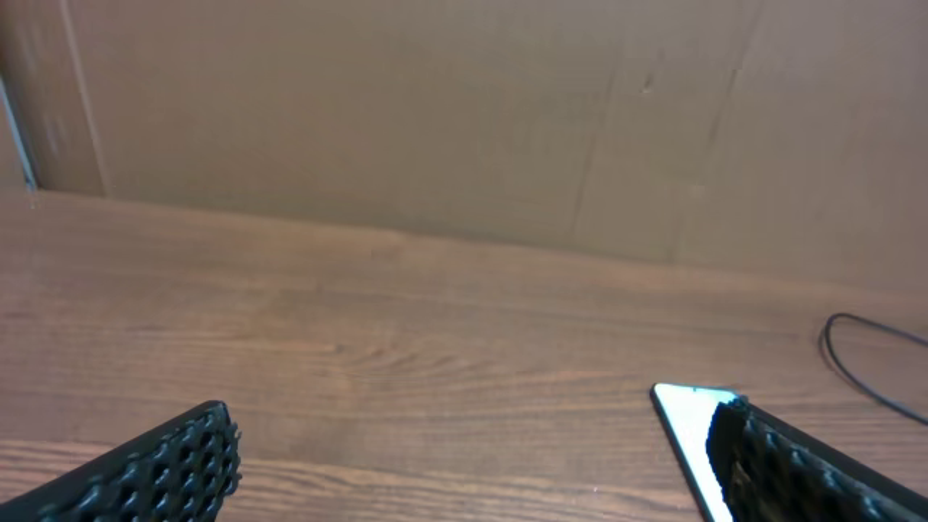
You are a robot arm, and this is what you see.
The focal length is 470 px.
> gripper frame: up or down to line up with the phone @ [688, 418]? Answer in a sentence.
In the gripper frame, the vertical direction toward the phone @ [688, 418] is down.
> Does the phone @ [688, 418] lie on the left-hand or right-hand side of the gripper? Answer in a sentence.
The side of the gripper that the phone @ [688, 418] is on is the right.
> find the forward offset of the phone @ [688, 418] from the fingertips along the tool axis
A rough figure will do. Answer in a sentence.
In the gripper's forward direction, the gap from the tips to the phone @ [688, 418] measures 0.21 metres.
